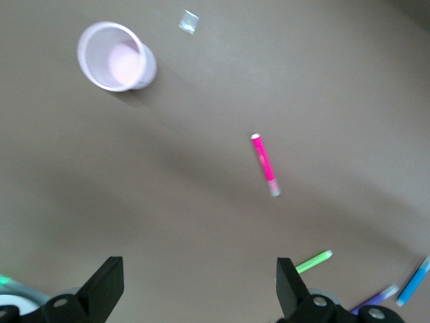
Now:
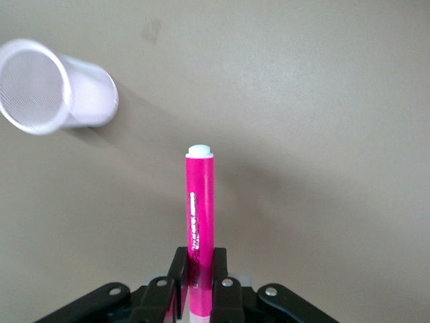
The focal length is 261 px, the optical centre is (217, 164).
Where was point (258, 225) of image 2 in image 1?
[249, 171]
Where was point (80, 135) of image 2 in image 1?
[119, 95]
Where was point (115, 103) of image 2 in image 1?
[154, 73]
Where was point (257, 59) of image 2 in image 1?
[263, 57]
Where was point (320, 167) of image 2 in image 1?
[293, 135]
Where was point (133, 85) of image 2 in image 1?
[169, 62]
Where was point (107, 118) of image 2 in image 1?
[145, 84]
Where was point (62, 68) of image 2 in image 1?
[139, 46]
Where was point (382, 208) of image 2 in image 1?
[326, 164]
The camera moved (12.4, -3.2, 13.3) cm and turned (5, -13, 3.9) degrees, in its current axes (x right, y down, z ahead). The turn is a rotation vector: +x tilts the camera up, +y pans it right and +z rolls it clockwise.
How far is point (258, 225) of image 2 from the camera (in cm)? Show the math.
In image 1: (249, 171)
Lens distortion: small
Corrected for the turn = (249, 171) rotated by (-5, 13, -3.9) degrees = (314, 191)
Disparity in x = 314 - 258 = 56 px
Pixels from centre = 314 - 217 = 97 px
Depth = (focal length * move right - pixels from centre * move ahead) / disparity = (261 * 12.4 - 97 * 13.3) / 56 = (3236.4 - 1290.1) / 56 = 1946.3 / 56 = 34.8 cm
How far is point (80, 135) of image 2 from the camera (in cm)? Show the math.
In image 1: (119, 95)
Lens distortion: small
Corrected for the turn = (119, 95) rotated by (-5, 13, -3.9) degrees = (180, 126)
Disparity in x = 180 - 80 = 100 px
Pixels from centre = 180 - 217 = -37 px
Depth = (focal length * move right - pixels from centre * move ahead) / disparity = (261 * 12.4 - (-37) * 13.3) / 100 = (3236.4 - (-492.1)) / 100 = 3728.5 / 100 = 37.3 cm
